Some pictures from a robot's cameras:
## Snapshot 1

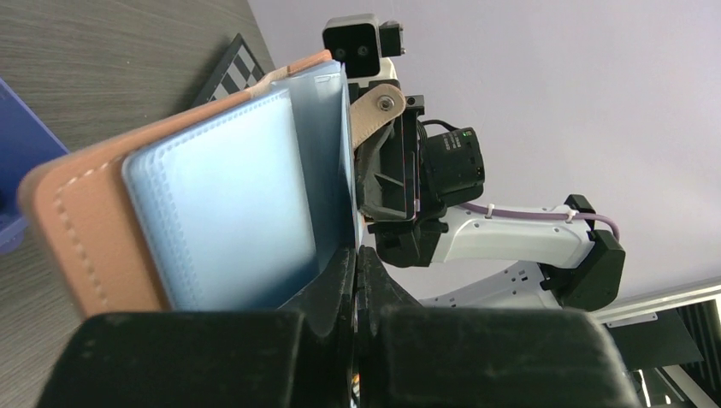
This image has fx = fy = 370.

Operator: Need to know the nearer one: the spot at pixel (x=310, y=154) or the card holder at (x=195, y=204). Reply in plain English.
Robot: The nearer one is the card holder at (x=195, y=204).
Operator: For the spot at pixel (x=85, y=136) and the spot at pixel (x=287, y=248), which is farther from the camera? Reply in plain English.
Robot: Probably the spot at pixel (x=85, y=136).
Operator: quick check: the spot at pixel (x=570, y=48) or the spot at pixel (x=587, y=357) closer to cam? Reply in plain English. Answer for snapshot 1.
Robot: The spot at pixel (x=587, y=357) is the nearer one.
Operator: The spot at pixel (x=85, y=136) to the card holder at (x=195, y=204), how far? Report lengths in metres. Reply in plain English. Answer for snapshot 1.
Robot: About 0.294 meters, straight-line.
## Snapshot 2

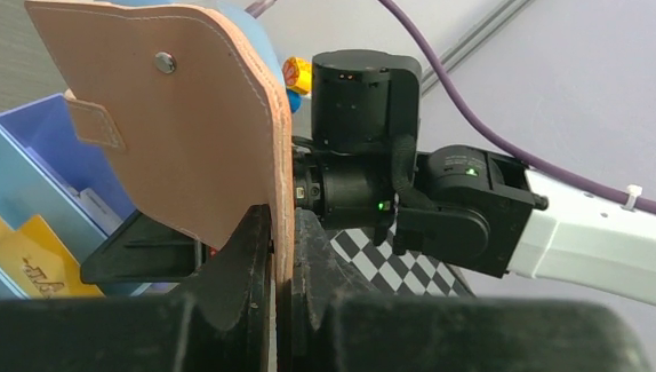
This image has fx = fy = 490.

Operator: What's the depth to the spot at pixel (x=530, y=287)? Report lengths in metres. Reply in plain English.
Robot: Roughly 0.842 meters from the viewpoint.
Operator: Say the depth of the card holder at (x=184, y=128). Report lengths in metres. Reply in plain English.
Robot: About 0.150 meters.
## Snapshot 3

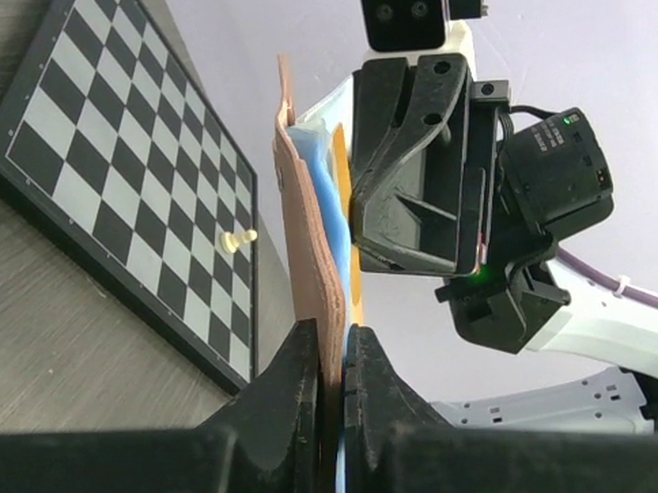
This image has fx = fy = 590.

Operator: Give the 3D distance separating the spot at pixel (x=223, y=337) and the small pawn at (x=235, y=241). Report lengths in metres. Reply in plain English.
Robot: Roughly 0.104 meters.
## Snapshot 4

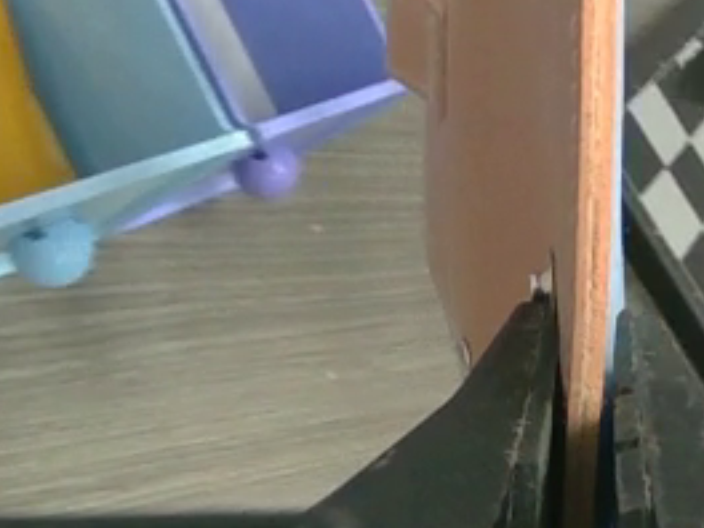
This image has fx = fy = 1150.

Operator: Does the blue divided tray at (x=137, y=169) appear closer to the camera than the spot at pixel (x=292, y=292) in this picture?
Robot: yes
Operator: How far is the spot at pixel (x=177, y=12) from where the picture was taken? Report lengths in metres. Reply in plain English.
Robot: Somewhere near 0.306 meters.
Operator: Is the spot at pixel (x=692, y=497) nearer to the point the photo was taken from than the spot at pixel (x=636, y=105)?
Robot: yes
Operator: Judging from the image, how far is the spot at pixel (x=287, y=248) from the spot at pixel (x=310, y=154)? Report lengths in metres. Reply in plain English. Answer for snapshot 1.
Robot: Roughly 0.032 meters.
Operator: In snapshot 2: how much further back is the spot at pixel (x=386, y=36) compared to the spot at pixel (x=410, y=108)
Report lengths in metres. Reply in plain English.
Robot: 0.601 meters.
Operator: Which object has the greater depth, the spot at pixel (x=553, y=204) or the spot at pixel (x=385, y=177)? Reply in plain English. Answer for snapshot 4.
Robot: The spot at pixel (x=385, y=177) is further.
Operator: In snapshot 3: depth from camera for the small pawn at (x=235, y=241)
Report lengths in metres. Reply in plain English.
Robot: 0.567 meters.
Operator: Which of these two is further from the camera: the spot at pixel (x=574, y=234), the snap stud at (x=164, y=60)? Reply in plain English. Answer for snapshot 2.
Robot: The spot at pixel (x=574, y=234).
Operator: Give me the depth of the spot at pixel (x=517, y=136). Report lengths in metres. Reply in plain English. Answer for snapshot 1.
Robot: Somewhere near 0.754 meters.
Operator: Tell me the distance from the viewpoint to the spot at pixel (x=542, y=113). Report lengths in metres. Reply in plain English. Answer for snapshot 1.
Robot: Roughly 0.735 meters from the viewpoint.
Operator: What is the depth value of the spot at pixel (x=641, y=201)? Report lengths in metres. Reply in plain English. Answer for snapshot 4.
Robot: I'd estimate 0.520 meters.
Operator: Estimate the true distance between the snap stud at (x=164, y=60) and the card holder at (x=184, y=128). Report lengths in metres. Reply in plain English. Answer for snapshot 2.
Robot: Somewhere around 0.024 meters.
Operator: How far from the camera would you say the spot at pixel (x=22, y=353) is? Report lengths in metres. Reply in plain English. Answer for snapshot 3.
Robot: About 0.318 meters from the camera.
